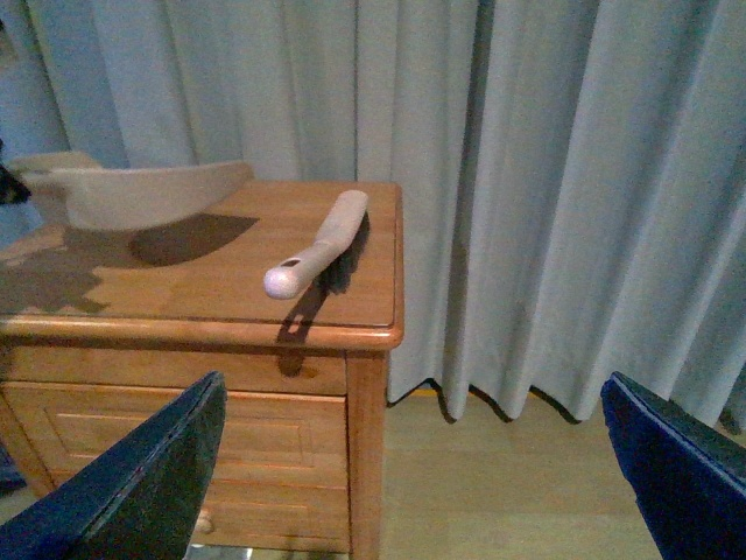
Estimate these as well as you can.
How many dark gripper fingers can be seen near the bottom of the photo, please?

Two gripper fingers

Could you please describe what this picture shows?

A pale-handled brush and a light-coloured, bowl-like object appear over a wooden cabinet with drawers, in front of long grey-blue curtains, with two dark gripper fingers at the lower edges.

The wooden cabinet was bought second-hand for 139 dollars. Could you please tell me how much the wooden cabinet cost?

The wooden cabinet cost 139 dollars.

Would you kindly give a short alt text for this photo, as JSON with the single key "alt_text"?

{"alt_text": "A brush with a pale handle over a wooden cabinet, with grey-blue curtains behind"}

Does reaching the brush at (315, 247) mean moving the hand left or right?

left

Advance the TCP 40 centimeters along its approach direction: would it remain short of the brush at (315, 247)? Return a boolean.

False

